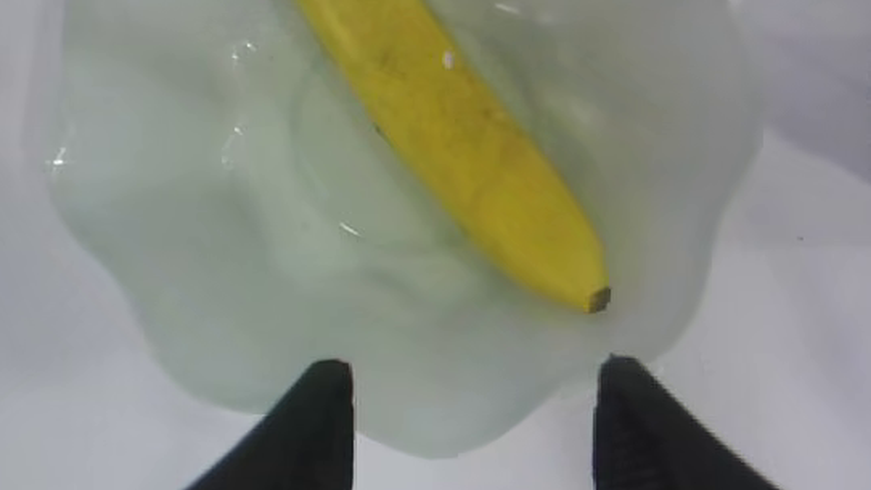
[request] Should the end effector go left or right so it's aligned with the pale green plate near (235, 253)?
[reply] left
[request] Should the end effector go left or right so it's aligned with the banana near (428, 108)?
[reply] left
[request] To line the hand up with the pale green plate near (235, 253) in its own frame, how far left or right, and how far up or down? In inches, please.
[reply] left by 3.2 inches, down by 1.6 inches
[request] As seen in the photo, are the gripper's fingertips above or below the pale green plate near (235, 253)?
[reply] below
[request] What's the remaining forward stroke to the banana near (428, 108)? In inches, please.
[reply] roughly 6.1 inches
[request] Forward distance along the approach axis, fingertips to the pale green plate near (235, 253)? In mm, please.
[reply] roughly 150 millimetres
